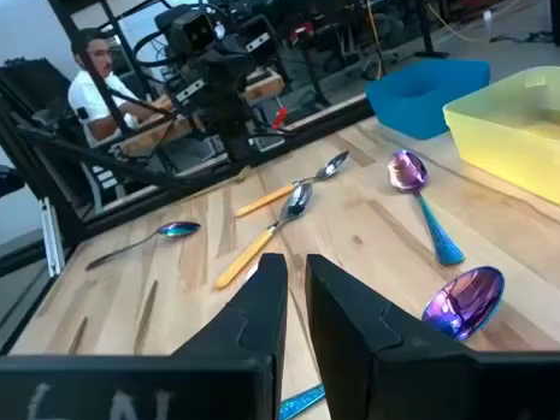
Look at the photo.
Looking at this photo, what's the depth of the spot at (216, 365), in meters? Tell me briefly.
Measured from the camera, the spot at (216, 365) is 0.034 meters away.

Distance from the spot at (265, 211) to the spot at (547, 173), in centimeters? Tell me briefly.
The distance separating the spot at (547, 173) and the spot at (265, 211) is roughly 29.0 centimeters.

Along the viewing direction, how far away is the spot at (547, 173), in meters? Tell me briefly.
Looking through the camera, the spot at (547, 173) is about 0.338 meters away.

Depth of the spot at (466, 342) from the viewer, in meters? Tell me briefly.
The spot at (466, 342) is at a depth of 0.246 meters.

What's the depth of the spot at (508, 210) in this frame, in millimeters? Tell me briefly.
From the lens, the spot at (508, 210) is about 329 millimeters away.

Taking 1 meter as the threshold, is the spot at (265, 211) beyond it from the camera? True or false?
False.

